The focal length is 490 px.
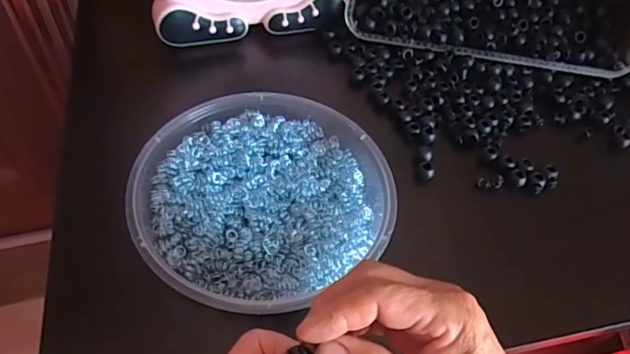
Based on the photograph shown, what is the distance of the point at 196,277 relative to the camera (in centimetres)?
32.7

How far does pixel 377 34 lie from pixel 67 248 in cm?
37.0

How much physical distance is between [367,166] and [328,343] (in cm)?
17.7

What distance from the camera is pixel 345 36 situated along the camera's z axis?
52.1 cm

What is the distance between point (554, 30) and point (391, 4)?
172 mm

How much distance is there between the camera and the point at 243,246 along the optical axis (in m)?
0.351

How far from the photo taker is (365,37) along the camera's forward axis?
504 millimetres

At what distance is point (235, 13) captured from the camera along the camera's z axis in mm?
491

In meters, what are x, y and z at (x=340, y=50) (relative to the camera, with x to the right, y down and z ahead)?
(0.027, -0.130, 0.503)

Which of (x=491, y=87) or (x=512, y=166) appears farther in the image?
(x=491, y=87)

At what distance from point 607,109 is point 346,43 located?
0.873ft

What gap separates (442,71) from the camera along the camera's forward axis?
0.488 m

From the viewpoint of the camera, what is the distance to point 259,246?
0.354 meters

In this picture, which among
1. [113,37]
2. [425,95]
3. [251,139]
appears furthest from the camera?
[113,37]

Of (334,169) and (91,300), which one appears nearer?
(334,169)

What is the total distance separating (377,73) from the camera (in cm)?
48.4

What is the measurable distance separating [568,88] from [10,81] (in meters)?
0.877

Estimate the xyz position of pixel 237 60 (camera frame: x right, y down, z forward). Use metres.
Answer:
(-0.085, -0.127, 0.534)

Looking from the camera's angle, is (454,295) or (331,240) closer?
(454,295)

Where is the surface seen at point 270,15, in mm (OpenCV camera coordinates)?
(-46, -166, 502)

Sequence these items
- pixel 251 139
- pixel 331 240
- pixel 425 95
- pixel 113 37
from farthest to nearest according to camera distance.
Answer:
pixel 113 37, pixel 425 95, pixel 251 139, pixel 331 240

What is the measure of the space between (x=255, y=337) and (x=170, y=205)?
0.417ft

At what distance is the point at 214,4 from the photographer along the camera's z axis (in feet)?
1.574
